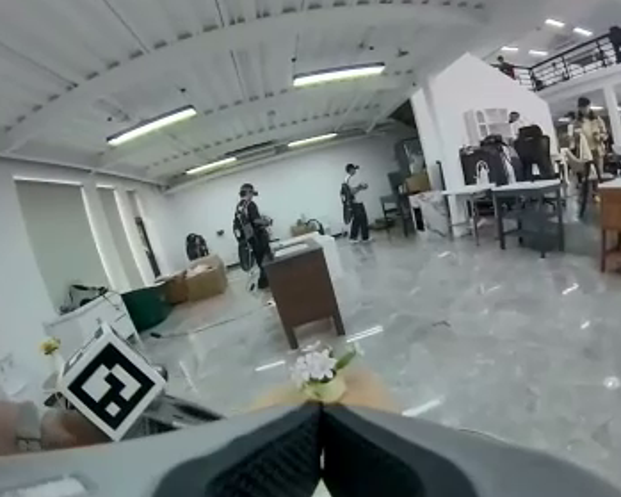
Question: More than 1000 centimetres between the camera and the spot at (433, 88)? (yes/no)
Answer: no

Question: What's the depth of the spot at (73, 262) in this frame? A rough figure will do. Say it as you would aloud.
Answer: three hundred seven centimetres

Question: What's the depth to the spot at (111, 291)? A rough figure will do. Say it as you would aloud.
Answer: three hundred nine centimetres

